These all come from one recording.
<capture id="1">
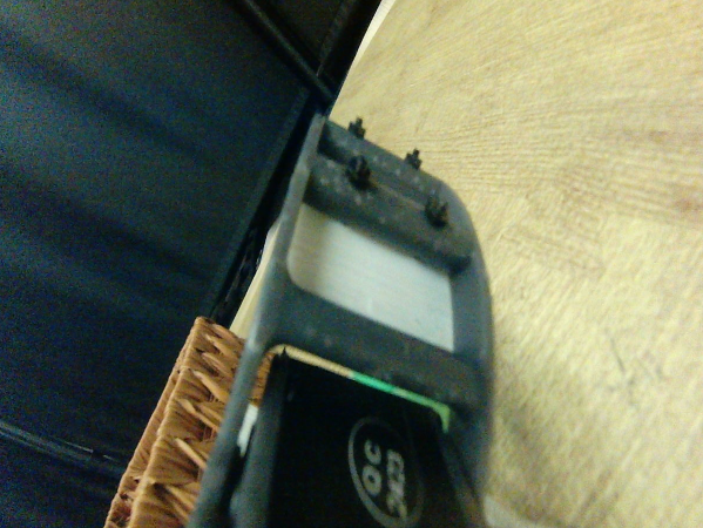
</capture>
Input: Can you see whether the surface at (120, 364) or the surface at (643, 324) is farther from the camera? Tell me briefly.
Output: The surface at (120, 364) is deeper.
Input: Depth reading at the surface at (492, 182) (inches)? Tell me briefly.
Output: The camera is 6.3 inches from the surface at (492, 182).
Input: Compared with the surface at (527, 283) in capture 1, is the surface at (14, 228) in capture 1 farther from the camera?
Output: Yes
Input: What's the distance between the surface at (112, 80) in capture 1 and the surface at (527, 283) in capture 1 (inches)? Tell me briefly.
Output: Around 27.4 inches, point to point.
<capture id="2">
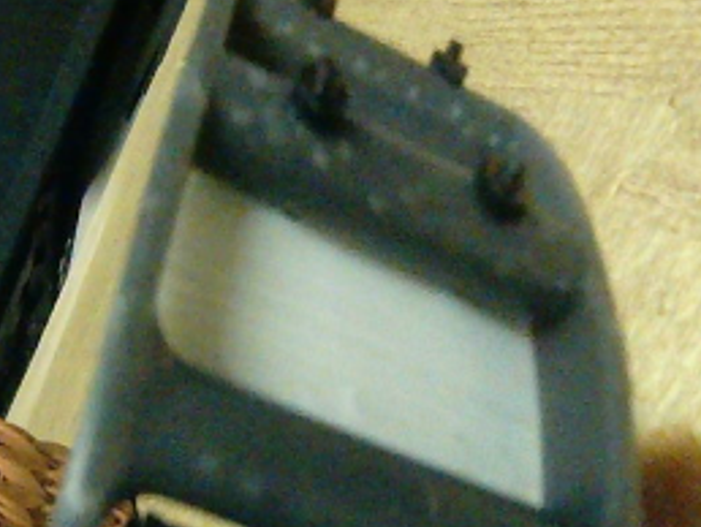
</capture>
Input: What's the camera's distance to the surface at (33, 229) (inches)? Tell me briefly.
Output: It's 25.8 inches away.
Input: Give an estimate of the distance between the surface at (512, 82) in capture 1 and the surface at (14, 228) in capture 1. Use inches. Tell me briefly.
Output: About 28.1 inches, straight-line.
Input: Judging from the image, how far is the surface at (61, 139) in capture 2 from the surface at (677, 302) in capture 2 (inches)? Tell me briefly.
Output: It's about 24.5 inches.
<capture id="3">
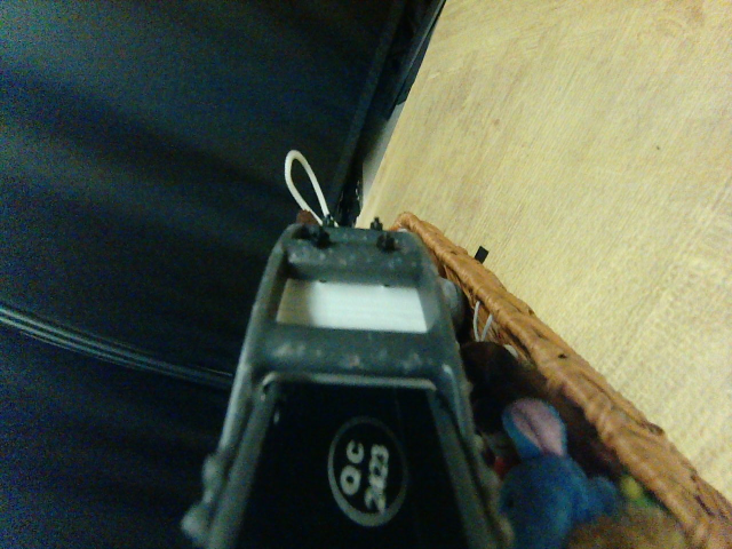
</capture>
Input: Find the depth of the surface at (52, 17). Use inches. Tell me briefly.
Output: Estimated at 18.9 inches.
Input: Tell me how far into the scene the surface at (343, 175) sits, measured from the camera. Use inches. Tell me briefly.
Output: About 25.2 inches.
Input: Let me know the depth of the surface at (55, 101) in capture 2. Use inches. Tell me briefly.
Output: Approximately 25.7 inches.
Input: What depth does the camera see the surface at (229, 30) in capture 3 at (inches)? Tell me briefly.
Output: 21.2 inches, roughly.
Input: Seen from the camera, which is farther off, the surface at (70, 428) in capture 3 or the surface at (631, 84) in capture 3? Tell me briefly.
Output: The surface at (70, 428) in capture 3 is deeper.
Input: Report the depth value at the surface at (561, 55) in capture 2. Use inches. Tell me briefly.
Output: It's about 7.5 inches away.
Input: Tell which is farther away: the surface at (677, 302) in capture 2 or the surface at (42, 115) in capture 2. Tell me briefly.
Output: The surface at (42, 115) in capture 2 is further away.
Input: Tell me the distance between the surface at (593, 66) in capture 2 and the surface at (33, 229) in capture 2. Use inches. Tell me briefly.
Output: 23.1 inches
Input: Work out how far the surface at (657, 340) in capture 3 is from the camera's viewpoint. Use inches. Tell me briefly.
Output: 5.3 inches.
